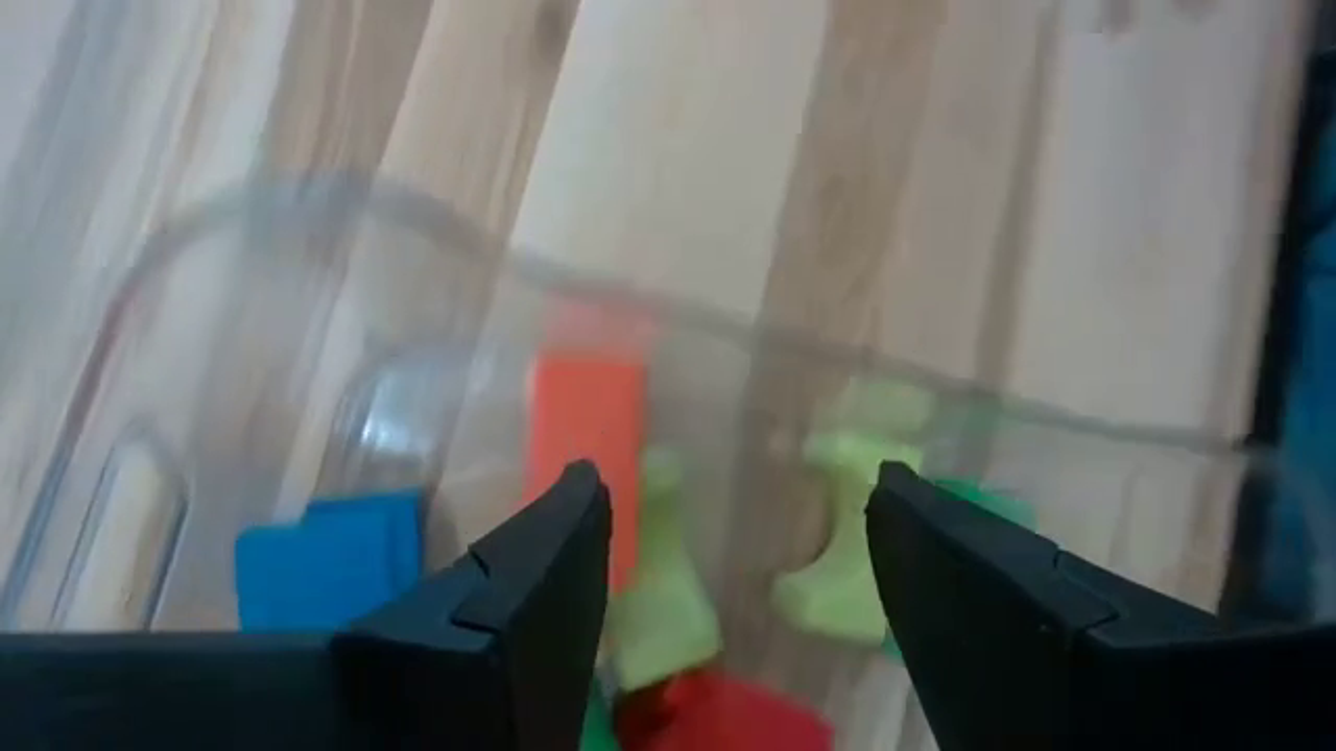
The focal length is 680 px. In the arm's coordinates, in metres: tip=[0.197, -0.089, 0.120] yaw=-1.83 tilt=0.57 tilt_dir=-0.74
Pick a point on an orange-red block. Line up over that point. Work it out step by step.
Orange-red block: at (587, 426)
Spot straight below the gripper: (604, 491)
Offset right in the picture ~ -0.011 m
Offset up in the picture ~ 0.019 m
Picture right, in the arm's axes = (cos(yaw), sin(yaw)) = (cos(-1.83), sin(-1.83)) = (-0.256, -0.967)
Picture up, in the arm's axes = (-sin(yaw), cos(yaw)) = (0.967, -0.256)
Move = offset right * picture right + offset up * picture up = -0.011 * (-0.256, -0.967) + 0.019 * (0.967, -0.256) = (0.021, 0.006) m
Target = tip + move = (0.197, -0.089) + (0.021, 0.006) = (0.218, -0.083) m
Length of the move = sqrt(0.021**2 + 0.006**2) = 0.022 m
Lined up already (within 0.02 m)? 0.022 >= 0.02, so no
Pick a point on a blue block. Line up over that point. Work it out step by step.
Blue block: at (326, 564)
Spot straight below the gripper: (604, 491)
Offset right in the picture ~ -0.079 m
Offset up in the picture ~ -0.019 m
Picture right, in the arm's axes = (cos(yaw), sin(yaw)) = (cos(-1.83), sin(-1.83)) = (-0.256, -0.967)
Picture up, in the arm's axes = (-sin(yaw), cos(yaw)) = (0.967, -0.256)
Move = offset right * picture right + offset up * picture up = -0.079 * (-0.256, -0.967) + (-0.019) * (0.967, -0.256) = (0.002, 0.081) m
Target = tip + move = (0.197, -0.089) + (0.002, 0.081) = (0.199, -0.008) m
Length of the move = sqrt(0.002**2 + 0.081**2) = 0.081 m
Lined up already (within 0.02 m)? 0.081 >= 0.02, so no
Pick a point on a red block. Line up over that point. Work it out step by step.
Red block: at (721, 712)
Spot straight below the gripper: (604, 491)
Offset right in the picture ~ 0.028 m
Offset up in the picture ~ -0.061 m
Picture right, in the arm's axes = (cos(yaw), sin(yaw)) = (cos(-1.83), sin(-1.83)) = (-0.256, -0.967)
Picture up, in the arm's axes = (-sin(yaw), cos(yaw)) = (0.967, -0.256)
Move = offset right * picture right + offset up * picture up = 0.028 * (-0.256, -0.967) + (-0.061) * (0.967, -0.256) = (-0.066, -0.011) m
Target = tip + move = (0.197, -0.089) + (-0.066, -0.011) = (0.131, -0.100) m
Length of the move = sqrt((-0.066)**2 + (-0.011)**2) = 0.067 m
Lined up already (within 0.02 m)? 0.067 >= 0.02, so no
